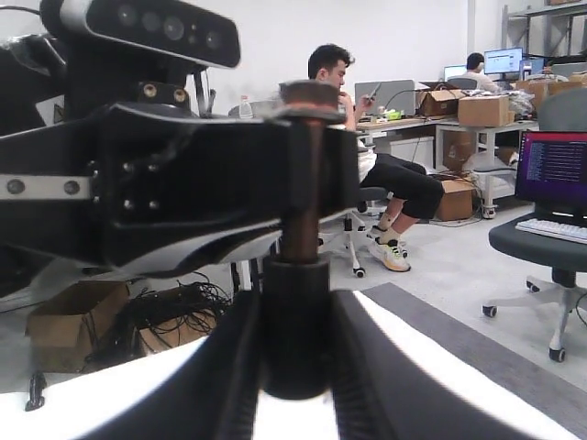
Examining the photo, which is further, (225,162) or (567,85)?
(567,85)

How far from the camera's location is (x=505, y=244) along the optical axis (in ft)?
5.941

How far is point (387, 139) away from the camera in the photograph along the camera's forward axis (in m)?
3.598

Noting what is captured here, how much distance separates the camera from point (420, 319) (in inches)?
28.25

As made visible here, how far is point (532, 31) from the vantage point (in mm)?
5112

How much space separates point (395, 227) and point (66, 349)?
180.5cm

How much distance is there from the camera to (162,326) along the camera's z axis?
72.11 inches

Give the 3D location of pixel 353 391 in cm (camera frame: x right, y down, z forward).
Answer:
(1.1, 3.6, 8.5)

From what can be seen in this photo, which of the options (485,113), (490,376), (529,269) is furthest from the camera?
(485,113)

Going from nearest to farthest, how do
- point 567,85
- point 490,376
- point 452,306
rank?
point 490,376 < point 452,306 < point 567,85

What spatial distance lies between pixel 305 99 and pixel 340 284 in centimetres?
242.6

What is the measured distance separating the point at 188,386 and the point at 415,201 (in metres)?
2.592

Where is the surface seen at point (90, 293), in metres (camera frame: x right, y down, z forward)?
(-0.914, 0.426, 2.031)

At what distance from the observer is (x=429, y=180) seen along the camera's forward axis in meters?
2.535

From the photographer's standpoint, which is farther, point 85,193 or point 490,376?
point 490,376

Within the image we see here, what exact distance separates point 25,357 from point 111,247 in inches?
89.56

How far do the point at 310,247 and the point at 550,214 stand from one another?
86.80 inches

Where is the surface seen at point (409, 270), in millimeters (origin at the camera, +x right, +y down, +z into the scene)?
(660, 411, 2570)

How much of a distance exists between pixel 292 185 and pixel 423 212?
2.585 m

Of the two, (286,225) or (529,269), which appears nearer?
(286,225)

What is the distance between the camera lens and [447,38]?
15.201ft

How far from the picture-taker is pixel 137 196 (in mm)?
135

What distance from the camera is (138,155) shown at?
0.136m
